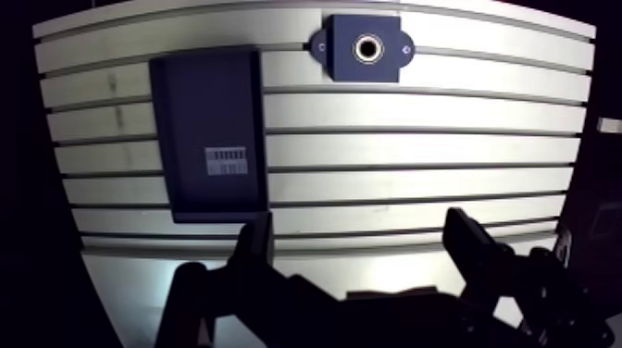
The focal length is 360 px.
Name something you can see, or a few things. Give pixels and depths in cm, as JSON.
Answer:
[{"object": "dark rectangular tray", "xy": [208, 139], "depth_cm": 41.8}, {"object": "round bore", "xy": [369, 48], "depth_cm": 36.2}, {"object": "blue housing", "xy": [341, 56], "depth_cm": 36.1}, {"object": "small pale label", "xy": [228, 159], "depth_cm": 42.9}, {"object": "table", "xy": [417, 148], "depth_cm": 43.3}]

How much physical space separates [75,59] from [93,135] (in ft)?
0.35

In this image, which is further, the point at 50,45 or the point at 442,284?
the point at 442,284

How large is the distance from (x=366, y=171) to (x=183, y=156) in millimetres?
230

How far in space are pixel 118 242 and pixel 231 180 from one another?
8.72 inches

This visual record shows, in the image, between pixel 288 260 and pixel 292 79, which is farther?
pixel 288 260

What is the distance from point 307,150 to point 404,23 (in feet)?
0.63

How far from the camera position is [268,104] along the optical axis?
40.8cm

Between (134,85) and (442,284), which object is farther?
(442,284)

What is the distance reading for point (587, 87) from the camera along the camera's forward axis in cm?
39.2

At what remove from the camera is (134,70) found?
1.261 feet

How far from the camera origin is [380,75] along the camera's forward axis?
14.57 inches

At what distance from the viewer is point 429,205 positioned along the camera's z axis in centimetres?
46.9

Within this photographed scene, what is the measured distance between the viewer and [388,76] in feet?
1.21

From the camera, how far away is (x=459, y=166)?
1.469ft

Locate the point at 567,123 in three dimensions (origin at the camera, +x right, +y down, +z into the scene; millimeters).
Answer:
(408, -82, 417)

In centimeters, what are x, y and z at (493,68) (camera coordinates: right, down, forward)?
(25.0, -13.9, 38.8)

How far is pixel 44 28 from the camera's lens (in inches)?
13.84
